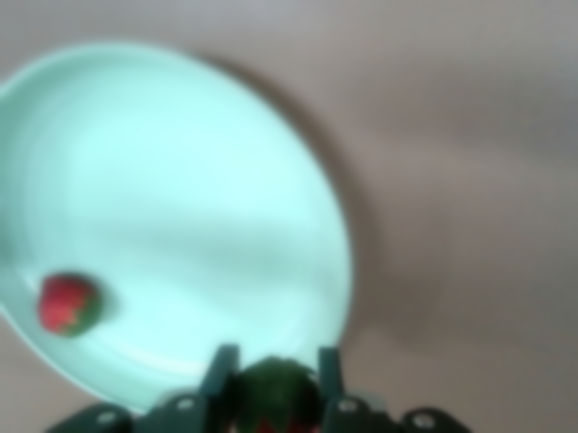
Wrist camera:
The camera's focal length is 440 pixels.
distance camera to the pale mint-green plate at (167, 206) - 22.7 centimetres
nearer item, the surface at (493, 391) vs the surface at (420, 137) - the surface at (420, 137)
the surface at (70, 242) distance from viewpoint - 24.6 centimetres
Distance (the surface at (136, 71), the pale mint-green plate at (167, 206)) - 6.7 centimetres
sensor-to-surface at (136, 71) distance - 19.5 centimetres
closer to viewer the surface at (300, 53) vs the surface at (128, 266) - the surface at (300, 53)
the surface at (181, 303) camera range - 24.6 centimetres
